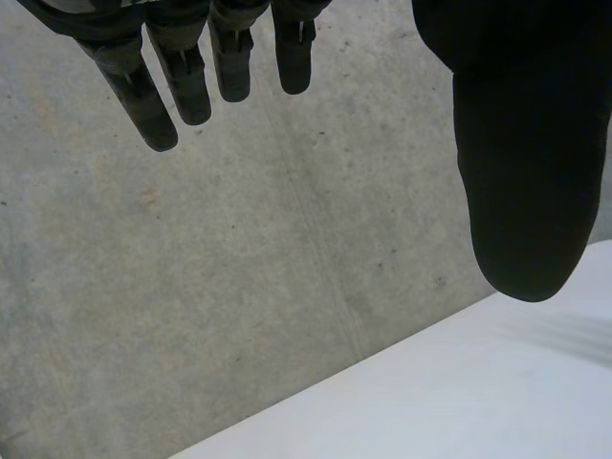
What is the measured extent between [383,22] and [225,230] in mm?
516

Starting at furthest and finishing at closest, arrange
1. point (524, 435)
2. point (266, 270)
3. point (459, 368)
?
point (266, 270)
point (459, 368)
point (524, 435)

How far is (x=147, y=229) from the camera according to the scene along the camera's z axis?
24.20 inches

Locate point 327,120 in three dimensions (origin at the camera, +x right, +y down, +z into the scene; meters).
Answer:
(0.039, -0.210, 0.703)

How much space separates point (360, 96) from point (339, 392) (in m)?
0.540

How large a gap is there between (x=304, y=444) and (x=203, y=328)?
0.811ft

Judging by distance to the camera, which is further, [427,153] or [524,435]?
[427,153]

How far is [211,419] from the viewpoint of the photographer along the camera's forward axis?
63.4 cm

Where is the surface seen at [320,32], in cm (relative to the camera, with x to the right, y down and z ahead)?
(2.6, -37.9, 70.4)

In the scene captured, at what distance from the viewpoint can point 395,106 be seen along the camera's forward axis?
742 mm

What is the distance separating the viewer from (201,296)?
2.083ft

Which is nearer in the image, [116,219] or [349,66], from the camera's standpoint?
[116,219]

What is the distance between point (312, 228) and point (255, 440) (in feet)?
1.174

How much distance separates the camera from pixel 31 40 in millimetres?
578

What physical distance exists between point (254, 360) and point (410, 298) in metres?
0.322

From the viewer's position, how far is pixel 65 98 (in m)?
0.588

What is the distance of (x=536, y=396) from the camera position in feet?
1.440

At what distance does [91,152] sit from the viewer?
23.43 inches

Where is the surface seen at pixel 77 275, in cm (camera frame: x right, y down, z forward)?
(-36.0, 6.8, 58.5)

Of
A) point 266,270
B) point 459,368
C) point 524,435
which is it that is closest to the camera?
point 524,435

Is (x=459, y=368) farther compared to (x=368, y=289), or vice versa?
(x=368, y=289)

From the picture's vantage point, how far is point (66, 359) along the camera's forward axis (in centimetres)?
57.9

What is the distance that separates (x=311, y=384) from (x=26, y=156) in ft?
1.968
